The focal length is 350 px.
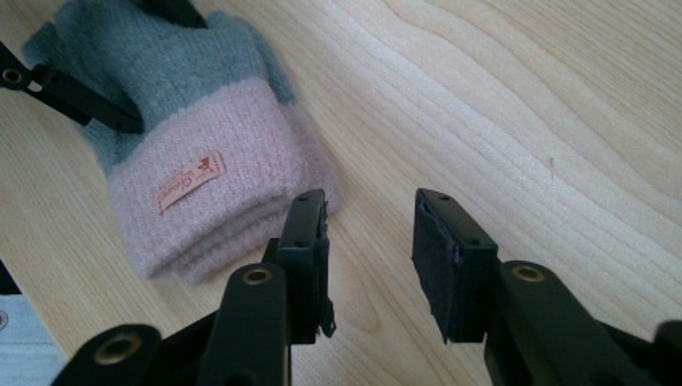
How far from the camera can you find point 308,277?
0.238 ft

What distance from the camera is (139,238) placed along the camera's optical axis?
13.3 centimetres

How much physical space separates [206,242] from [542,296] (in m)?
0.113

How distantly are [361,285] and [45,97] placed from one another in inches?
6.00

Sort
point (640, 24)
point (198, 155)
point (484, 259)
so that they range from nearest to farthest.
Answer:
point (484, 259) → point (198, 155) → point (640, 24)

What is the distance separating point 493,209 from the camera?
14.9 cm

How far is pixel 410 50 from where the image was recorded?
167 mm

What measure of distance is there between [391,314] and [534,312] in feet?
0.313

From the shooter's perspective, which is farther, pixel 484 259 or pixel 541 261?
pixel 541 261

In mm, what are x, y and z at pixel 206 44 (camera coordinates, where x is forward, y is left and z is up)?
(153, 59, 65)

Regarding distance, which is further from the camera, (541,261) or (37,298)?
(37,298)

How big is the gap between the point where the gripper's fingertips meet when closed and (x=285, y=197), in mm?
39

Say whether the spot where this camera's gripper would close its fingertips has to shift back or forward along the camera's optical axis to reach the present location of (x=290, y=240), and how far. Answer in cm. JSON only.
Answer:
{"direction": "back", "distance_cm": 3.8}

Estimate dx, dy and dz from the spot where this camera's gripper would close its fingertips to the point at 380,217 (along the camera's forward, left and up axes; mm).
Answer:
(42, -9, -5)

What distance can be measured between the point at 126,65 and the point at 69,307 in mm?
118

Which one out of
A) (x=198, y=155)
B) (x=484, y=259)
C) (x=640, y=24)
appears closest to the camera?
(x=484, y=259)

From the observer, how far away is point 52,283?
170 millimetres

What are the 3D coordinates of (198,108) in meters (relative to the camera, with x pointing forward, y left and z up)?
(0.142, 0.058, 0.034)

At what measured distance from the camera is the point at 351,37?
0.563ft

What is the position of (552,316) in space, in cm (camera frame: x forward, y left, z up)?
(5.7, -3.5, -2.0)

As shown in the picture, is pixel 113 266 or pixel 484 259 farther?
pixel 113 266

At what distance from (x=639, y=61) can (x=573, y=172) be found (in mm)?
58

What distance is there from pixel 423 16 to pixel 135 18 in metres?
0.133

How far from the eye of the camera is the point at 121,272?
16.6 centimetres

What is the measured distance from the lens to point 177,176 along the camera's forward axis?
132 mm

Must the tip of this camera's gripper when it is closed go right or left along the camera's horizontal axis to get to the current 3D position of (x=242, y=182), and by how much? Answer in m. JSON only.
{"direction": "left", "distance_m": 0.045}

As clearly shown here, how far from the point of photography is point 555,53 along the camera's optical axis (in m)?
0.157
